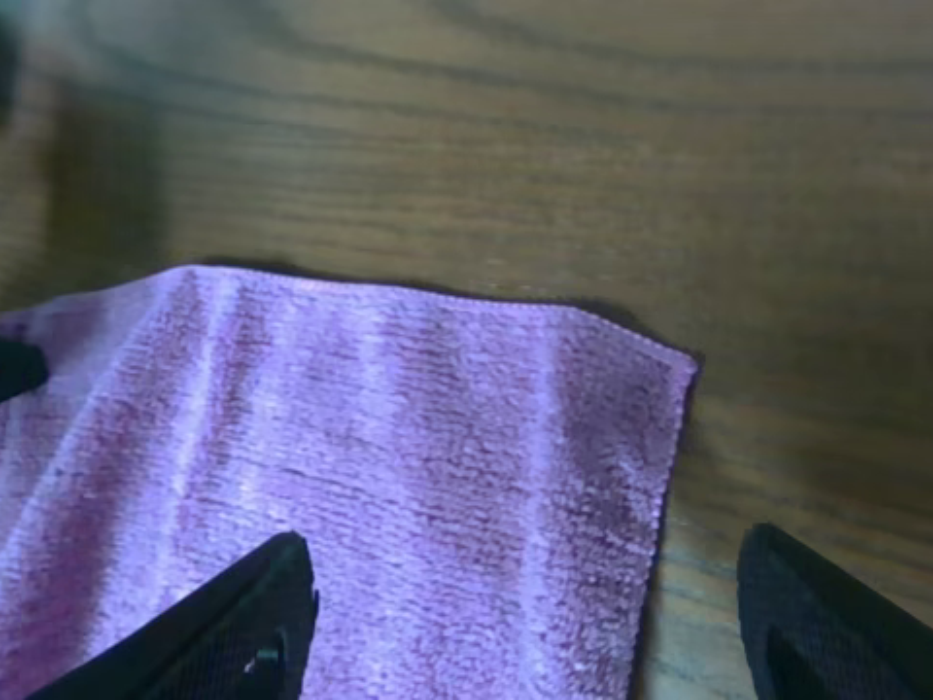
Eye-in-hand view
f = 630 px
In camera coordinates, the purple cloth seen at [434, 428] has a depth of 171 mm.
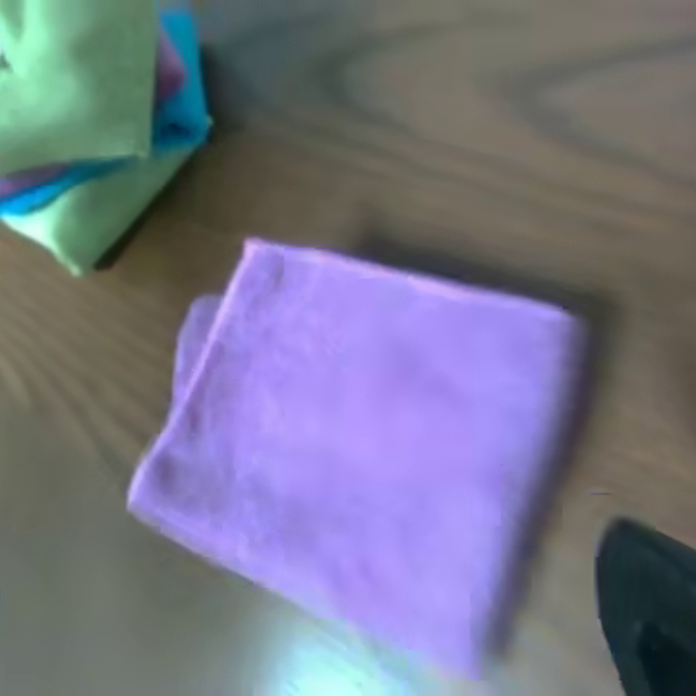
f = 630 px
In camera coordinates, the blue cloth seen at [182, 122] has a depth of 361 mm.
